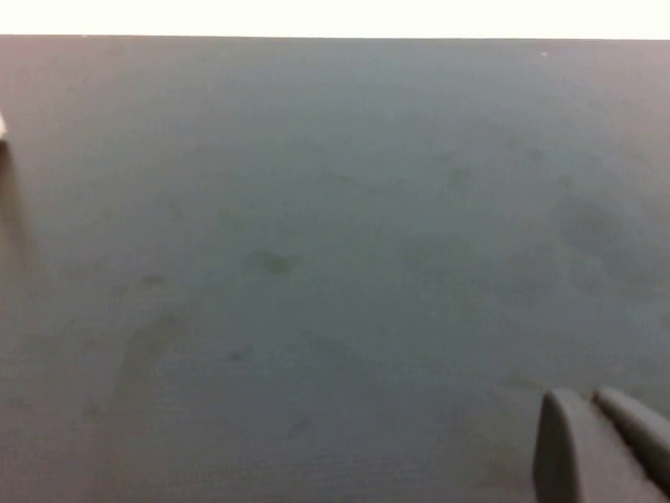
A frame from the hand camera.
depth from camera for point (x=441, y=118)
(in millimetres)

Roughly 461 mm

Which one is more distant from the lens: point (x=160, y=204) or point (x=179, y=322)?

Point (x=160, y=204)

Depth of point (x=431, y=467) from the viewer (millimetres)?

Roughly 262 mm

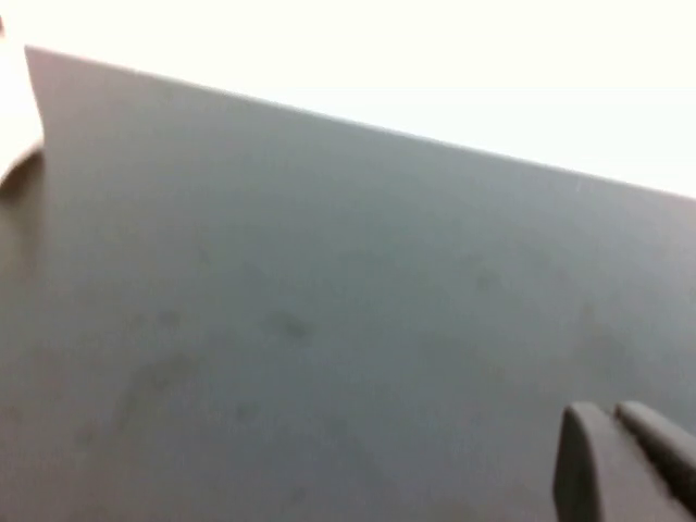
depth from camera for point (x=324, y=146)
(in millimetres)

Roughly 524 mm

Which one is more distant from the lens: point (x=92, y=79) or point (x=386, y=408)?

Point (x=92, y=79)

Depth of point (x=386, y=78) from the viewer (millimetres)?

Roughly 568 mm

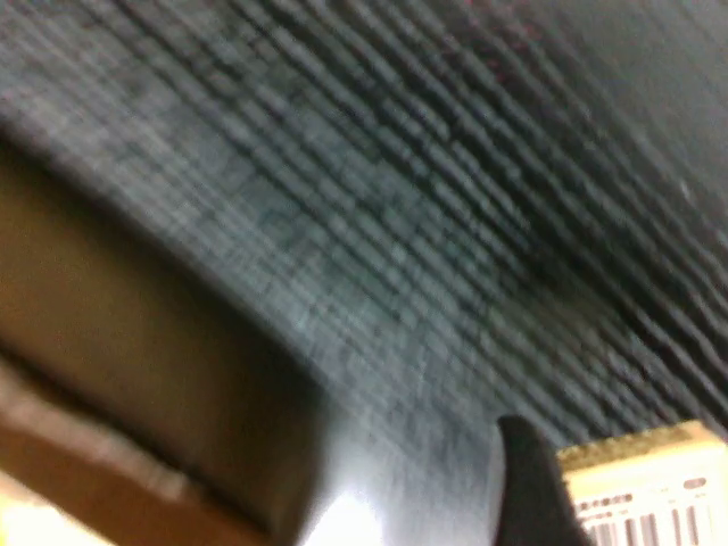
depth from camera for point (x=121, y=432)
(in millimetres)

Roughly 152 mm

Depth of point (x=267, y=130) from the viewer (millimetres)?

Roughly 127 mm

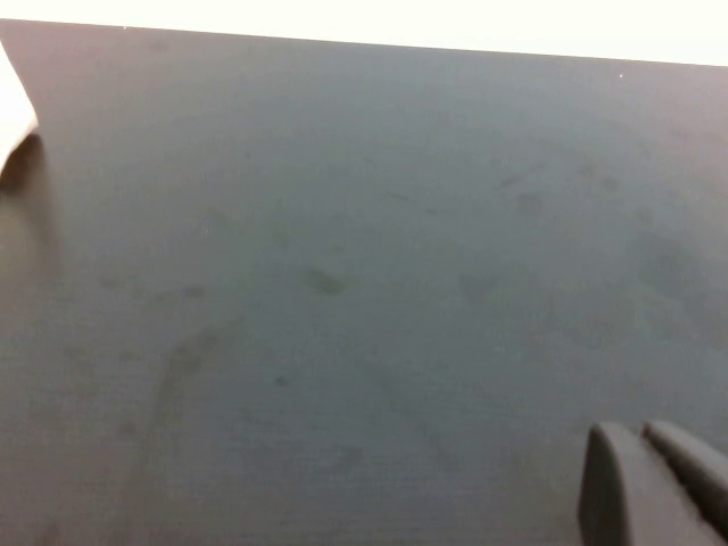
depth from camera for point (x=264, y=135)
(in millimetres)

Roughly 439 mm

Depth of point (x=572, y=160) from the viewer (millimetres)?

Roughly 451 mm

